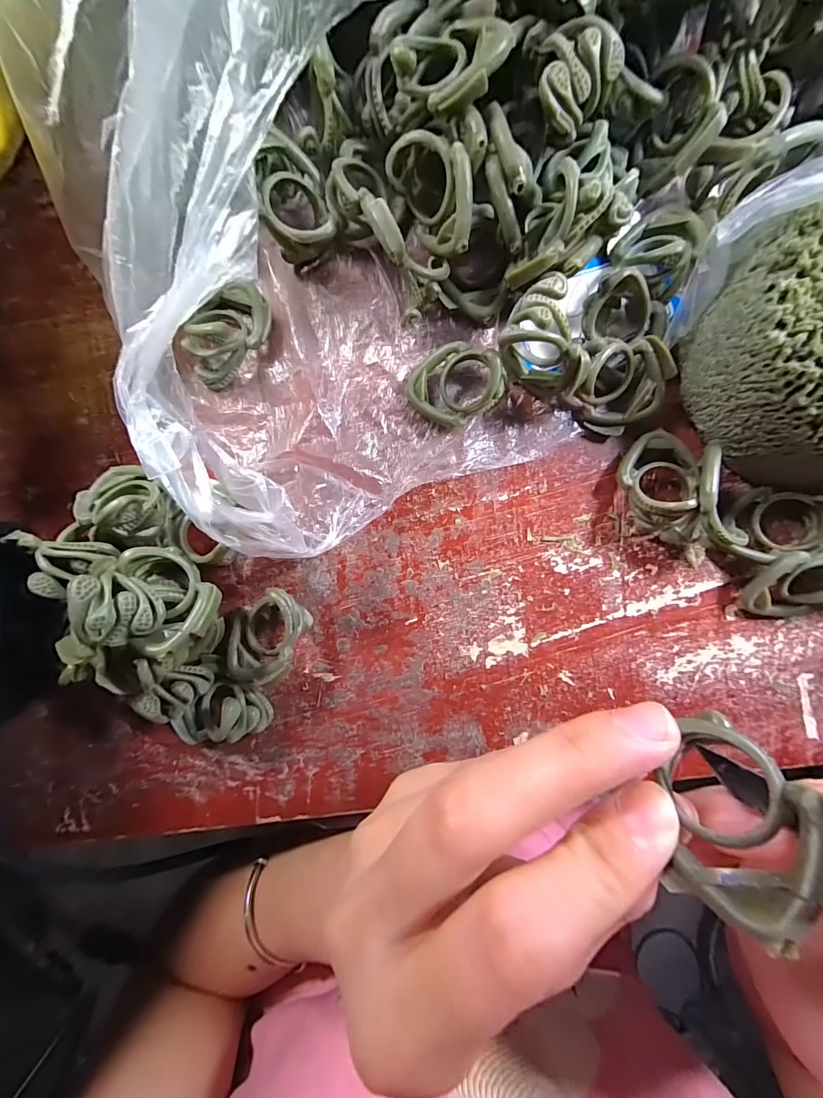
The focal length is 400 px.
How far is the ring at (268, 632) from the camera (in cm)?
16.0
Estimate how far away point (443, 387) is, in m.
0.140
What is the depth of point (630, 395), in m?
0.142
